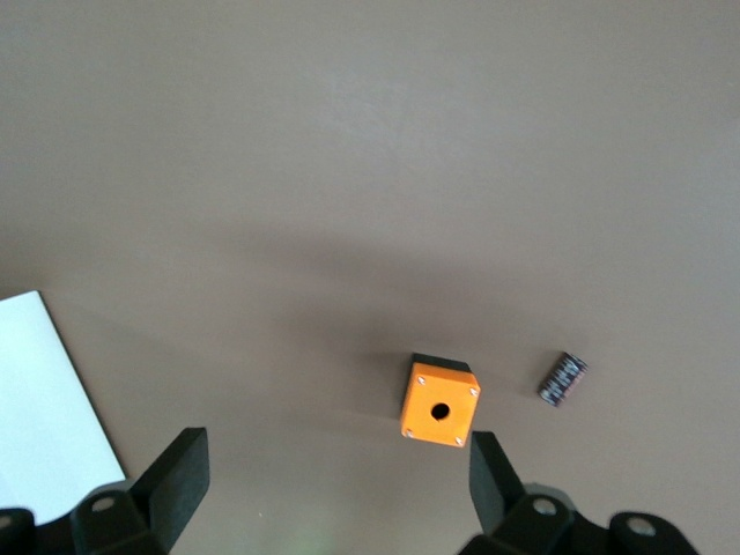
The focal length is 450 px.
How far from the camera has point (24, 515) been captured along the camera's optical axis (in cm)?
13.2

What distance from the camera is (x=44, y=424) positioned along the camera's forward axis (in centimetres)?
48.8

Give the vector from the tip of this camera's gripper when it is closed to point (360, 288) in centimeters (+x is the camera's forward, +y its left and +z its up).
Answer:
(36.5, 0.4, 4.9)

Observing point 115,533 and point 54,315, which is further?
point 54,315

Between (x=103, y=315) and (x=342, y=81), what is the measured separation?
0.396 meters

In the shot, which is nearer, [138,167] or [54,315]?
[138,167]

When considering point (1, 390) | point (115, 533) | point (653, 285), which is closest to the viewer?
point (115, 533)

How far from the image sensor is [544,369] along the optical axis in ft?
1.801

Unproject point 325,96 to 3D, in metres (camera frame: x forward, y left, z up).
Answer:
(0.479, 0.051, 0.196)

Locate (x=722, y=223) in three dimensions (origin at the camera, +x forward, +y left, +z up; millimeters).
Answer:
(504, -397, 63)

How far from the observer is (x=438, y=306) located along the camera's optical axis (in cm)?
53.2

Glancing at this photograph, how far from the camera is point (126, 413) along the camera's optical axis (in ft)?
1.875

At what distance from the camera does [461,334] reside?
0.540 m

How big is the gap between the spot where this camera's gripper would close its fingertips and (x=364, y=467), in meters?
0.461

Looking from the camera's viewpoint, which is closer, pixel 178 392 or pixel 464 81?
pixel 464 81

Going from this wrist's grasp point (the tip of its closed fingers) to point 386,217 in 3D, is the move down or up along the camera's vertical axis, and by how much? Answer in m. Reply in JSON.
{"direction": "up", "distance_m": 0.129}

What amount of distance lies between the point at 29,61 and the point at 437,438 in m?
0.606

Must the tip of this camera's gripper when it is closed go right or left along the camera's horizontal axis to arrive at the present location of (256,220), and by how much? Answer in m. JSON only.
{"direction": "left", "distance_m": 0.123}

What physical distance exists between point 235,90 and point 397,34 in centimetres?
18.2

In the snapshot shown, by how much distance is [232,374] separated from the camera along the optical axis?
1.826 feet

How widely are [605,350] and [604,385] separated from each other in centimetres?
4.6

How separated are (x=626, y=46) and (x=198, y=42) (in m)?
0.449

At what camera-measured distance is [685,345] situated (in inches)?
21.21

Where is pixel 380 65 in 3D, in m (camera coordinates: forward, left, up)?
(0.471, -0.009, 0.226)

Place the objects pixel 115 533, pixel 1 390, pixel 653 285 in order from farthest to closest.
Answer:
pixel 653 285 > pixel 1 390 > pixel 115 533

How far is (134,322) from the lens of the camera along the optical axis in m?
0.543

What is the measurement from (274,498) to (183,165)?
44.1cm
